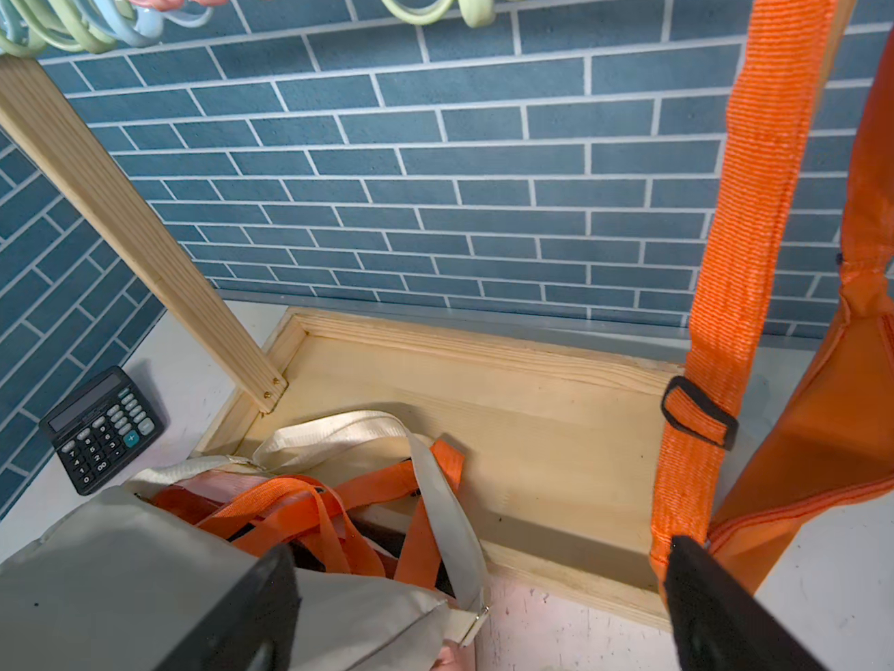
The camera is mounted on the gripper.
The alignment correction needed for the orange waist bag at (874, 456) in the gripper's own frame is 25.3 cm to the right and 12.5 cm down.
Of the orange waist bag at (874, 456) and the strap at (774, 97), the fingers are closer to the strap.
